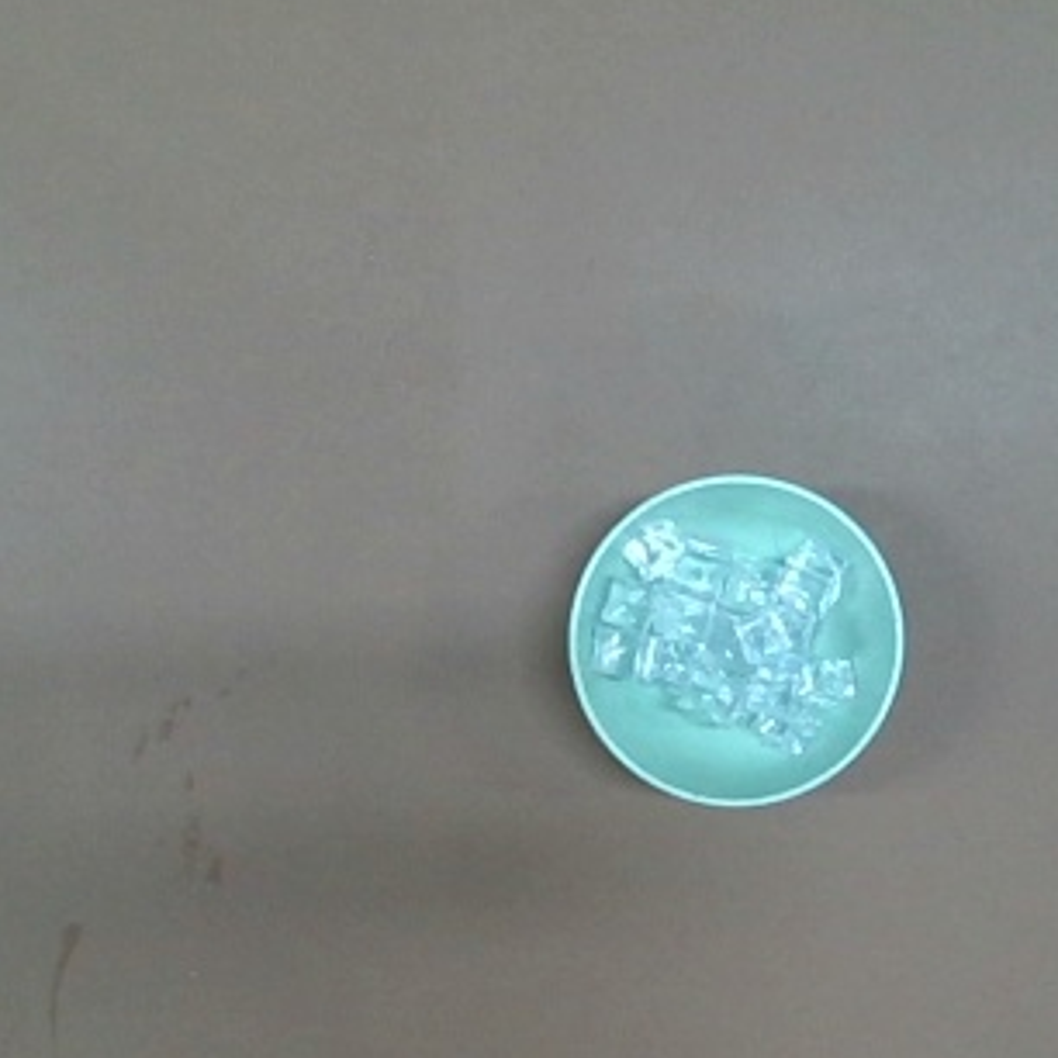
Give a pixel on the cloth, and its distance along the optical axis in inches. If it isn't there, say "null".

null

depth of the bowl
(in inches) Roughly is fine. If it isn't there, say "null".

Approximately 21 inches.

